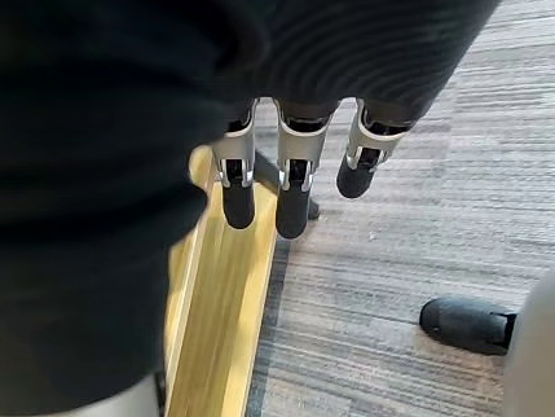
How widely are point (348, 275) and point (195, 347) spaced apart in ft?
0.831

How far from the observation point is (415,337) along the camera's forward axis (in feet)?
1.767

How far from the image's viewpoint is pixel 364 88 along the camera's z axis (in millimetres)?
79

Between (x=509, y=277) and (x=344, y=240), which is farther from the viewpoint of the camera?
(x=344, y=240)

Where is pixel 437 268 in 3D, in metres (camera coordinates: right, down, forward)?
(0.224, 0.085, 0.548)

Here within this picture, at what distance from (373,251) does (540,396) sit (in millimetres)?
428

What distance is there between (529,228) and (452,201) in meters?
0.099

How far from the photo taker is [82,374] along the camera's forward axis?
0.174 ft

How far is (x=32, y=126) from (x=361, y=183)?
0.143 meters

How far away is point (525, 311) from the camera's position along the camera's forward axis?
0.185 meters

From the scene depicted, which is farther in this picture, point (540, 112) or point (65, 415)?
point (540, 112)

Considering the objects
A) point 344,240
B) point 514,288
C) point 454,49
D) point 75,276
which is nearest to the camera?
point 75,276

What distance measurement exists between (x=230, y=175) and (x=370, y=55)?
8.4 cm

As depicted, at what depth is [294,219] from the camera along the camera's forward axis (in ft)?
0.588

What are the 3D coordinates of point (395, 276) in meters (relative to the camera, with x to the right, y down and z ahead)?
(0.172, 0.100, 0.570)

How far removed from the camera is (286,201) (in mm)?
169

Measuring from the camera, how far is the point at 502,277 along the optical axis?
1.684 ft

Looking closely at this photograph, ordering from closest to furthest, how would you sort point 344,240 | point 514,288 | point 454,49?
point 454,49
point 514,288
point 344,240

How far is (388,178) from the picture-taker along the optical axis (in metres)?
0.610

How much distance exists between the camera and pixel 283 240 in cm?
66.0

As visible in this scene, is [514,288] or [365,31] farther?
[514,288]

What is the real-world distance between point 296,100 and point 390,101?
0.95 inches

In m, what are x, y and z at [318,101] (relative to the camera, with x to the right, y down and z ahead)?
(0.008, -0.021, 0.081)
